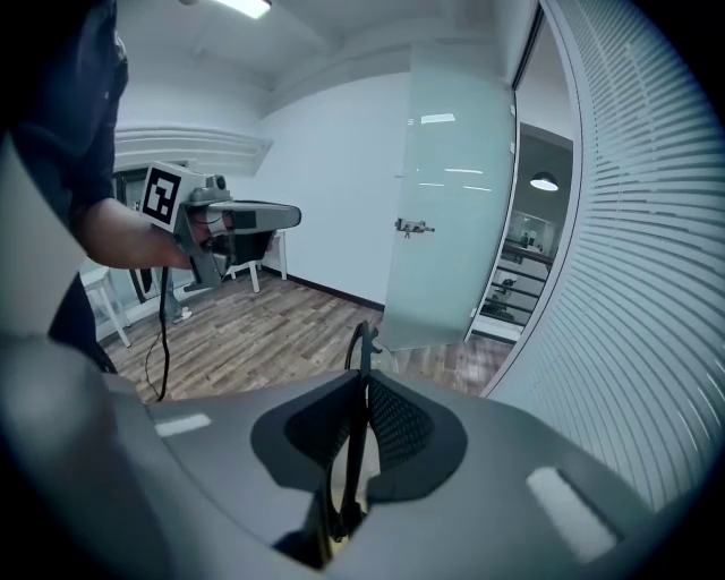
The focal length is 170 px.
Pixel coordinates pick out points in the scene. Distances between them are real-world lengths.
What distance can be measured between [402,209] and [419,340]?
3.526 ft

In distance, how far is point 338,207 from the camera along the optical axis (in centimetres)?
177.4

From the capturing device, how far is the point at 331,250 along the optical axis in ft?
6.624

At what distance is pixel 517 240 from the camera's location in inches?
51.40

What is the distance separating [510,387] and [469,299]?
0.953 meters

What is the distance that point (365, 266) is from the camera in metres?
1.892

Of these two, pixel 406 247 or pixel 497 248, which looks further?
pixel 497 248

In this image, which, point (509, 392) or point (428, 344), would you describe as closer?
point (509, 392)

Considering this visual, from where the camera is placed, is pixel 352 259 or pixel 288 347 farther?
pixel 352 259

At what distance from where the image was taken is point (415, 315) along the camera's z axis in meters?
1.273

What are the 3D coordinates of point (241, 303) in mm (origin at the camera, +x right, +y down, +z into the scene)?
(-1503, 199, 1835)

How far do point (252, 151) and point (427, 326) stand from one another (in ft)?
10.937

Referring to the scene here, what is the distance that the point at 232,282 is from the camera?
2.275m

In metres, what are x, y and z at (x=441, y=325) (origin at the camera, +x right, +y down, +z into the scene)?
(0.670, 0.339, 1.398)

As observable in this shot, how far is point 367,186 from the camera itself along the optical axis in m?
1.550

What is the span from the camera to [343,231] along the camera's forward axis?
72.90 inches

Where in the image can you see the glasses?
[359, 339]

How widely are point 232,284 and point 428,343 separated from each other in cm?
274.8
